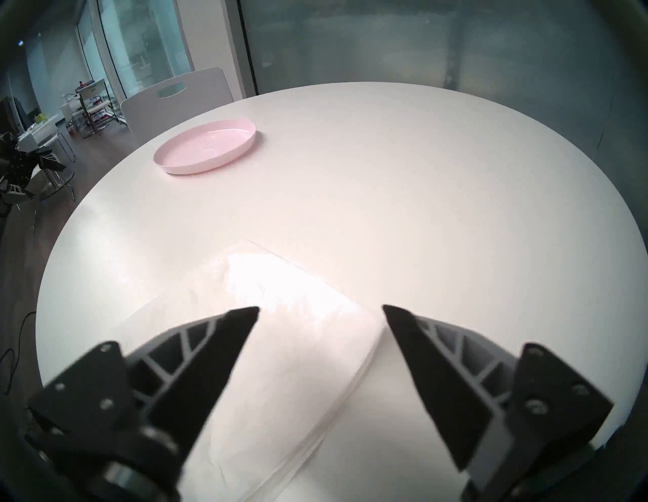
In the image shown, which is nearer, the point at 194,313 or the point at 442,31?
the point at 194,313

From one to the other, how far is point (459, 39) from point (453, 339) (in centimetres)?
83.7

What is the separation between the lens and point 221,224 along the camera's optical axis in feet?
0.898

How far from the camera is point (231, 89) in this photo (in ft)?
3.920

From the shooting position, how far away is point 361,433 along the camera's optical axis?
13.1cm

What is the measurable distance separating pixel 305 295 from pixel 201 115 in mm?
610

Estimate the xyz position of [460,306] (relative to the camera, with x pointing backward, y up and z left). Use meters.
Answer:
(-0.181, -0.047, -0.108)

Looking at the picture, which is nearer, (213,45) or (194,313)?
(194,313)

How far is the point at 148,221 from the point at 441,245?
0.342 m

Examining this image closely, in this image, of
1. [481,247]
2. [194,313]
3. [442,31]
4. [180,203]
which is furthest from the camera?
[442,31]

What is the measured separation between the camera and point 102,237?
0.284 metres

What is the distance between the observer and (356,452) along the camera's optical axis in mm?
125

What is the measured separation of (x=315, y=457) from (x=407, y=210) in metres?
0.232

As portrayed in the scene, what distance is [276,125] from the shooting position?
0.468 metres

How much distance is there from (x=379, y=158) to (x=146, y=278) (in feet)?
1.062

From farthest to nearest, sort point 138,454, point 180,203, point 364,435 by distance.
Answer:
point 180,203 > point 364,435 > point 138,454

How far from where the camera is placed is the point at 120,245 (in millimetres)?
268

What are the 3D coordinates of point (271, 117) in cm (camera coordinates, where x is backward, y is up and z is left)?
(-51.1, 27.5, 10.6)

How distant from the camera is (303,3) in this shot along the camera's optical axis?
2.468 feet

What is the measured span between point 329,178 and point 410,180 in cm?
10.3

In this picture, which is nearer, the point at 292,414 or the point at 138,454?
the point at 138,454

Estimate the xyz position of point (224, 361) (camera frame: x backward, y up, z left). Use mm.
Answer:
(-92, -46, 38)

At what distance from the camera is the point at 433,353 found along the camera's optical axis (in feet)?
0.262
